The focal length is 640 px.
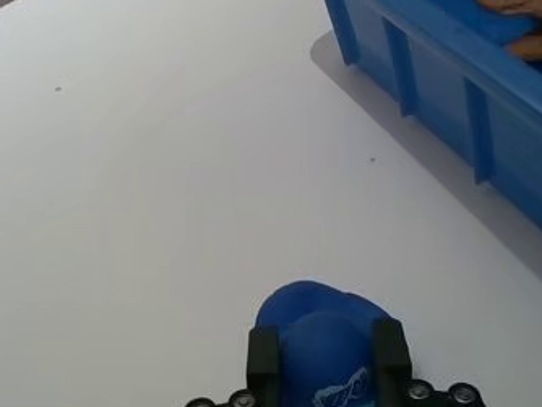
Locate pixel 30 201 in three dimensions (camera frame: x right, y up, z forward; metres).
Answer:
(-0.104, 0.001, 0.281)

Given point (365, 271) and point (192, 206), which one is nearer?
point (365, 271)

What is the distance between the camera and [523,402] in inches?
6.93

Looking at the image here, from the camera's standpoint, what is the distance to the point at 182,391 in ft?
0.669

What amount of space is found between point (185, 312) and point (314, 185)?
0.065m

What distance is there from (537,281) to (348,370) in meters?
0.070

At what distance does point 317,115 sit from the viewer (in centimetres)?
26.4

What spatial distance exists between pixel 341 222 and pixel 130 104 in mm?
132

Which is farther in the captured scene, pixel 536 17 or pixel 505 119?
pixel 536 17

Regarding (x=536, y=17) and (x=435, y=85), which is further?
(x=536, y=17)

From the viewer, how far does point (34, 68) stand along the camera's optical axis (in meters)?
0.351

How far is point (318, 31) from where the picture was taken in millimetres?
301

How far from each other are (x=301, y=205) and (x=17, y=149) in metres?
0.152

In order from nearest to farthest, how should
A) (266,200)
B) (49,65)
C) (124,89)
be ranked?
(266,200), (124,89), (49,65)

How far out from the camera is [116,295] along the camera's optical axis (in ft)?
0.771

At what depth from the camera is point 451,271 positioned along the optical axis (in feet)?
0.669

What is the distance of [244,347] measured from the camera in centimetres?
20.8

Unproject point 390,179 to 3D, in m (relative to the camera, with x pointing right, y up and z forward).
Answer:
(0.044, 0.009, 0.233)

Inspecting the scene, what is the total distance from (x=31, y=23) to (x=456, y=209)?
0.960ft

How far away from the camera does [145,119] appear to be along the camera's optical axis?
0.967ft

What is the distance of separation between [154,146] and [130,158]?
0.45 inches

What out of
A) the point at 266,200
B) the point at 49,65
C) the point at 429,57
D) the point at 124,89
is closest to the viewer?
the point at 429,57

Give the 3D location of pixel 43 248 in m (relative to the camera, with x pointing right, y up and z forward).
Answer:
(-0.091, -0.017, 0.261)
